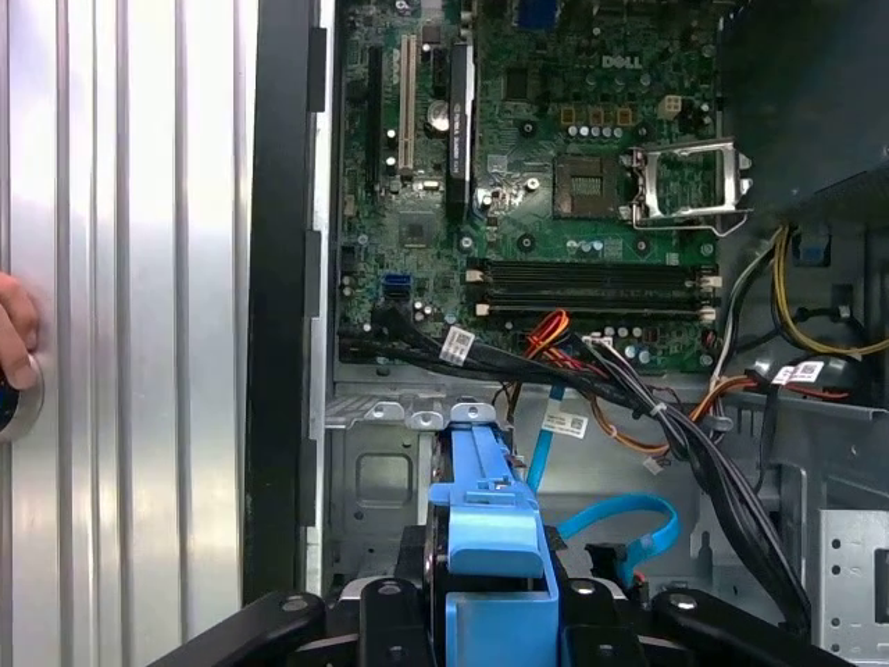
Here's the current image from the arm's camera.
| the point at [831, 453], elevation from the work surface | 0.116 m |
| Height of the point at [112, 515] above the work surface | 0.000 m |
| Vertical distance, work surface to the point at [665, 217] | 0.023 m |
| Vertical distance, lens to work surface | 0.366 m |
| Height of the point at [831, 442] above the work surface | 0.116 m |
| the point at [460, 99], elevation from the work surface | 0.082 m |
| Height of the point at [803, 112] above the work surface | 0.082 m |
